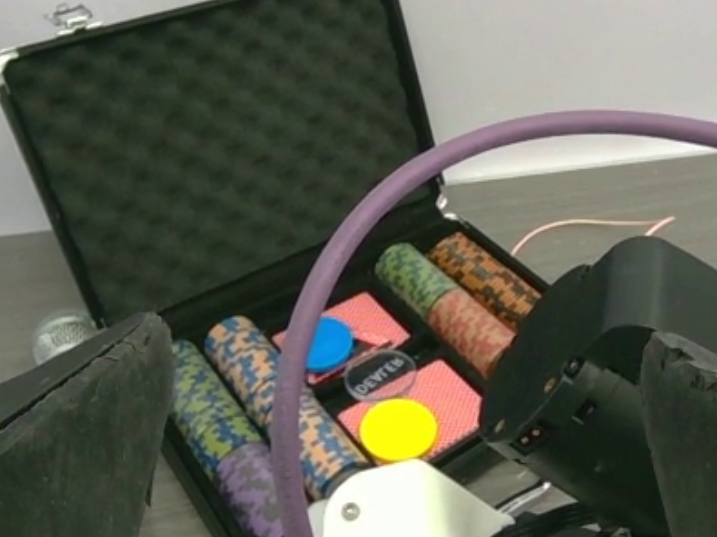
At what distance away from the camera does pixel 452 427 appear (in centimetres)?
51.1

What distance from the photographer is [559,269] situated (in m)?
0.658

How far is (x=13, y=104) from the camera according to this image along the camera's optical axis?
1.655 feet

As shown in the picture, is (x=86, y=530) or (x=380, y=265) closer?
(x=86, y=530)

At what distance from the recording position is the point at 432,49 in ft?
2.291

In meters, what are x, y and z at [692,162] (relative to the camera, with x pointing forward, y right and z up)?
(0.772, 0.342, 0.108)

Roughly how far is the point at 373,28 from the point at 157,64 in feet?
0.568

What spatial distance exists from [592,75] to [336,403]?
418mm

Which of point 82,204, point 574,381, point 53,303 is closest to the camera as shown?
point 574,381

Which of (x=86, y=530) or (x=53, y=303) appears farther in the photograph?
(x=53, y=303)

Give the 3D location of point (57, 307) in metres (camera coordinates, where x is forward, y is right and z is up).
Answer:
(0.652, -0.241, -0.031)

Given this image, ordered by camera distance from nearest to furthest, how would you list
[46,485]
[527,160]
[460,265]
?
[46,485], [460,265], [527,160]

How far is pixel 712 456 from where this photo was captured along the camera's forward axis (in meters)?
0.110

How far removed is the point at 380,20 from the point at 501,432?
0.484m

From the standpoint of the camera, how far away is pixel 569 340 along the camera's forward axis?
18.8 centimetres

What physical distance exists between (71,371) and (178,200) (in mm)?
465

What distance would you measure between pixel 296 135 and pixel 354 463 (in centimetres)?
26.0

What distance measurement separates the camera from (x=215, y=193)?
583 mm

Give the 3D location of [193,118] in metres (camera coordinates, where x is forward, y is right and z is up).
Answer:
(0.565, -0.116, 0.106)

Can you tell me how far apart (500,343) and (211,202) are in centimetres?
23.2

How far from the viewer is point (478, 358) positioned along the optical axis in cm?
53.9

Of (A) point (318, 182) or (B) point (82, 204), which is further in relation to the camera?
(A) point (318, 182)

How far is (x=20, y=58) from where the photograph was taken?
50.2 cm
